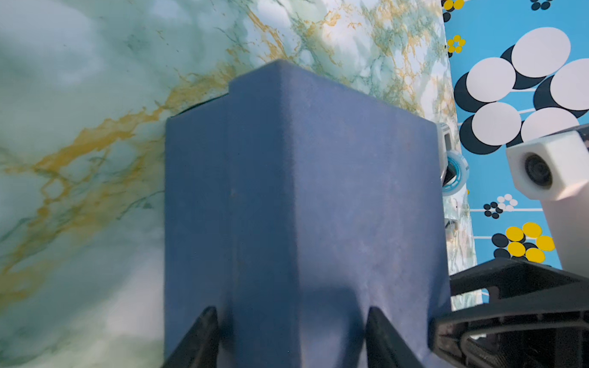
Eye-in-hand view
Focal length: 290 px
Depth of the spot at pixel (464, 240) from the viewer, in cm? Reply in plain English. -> The spot at pixel (464, 240) sits 51.7 cm from the camera.
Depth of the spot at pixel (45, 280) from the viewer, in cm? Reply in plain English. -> The spot at pixel (45, 280) sits 9.4 cm from the camera.
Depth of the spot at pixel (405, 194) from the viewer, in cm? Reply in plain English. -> The spot at pixel (405, 194) sits 12.9 cm from the camera.
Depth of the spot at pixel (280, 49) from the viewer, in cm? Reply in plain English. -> The spot at pixel (280, 49) sits 18.0 cm from the camera.
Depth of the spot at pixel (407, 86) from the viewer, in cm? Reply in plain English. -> The spot at pixel (407, 86) sits 35.2 cm from the camera.
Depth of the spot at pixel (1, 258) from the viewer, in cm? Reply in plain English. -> The spot at pixel (1, 258) sits 8.6 cm from the camera.
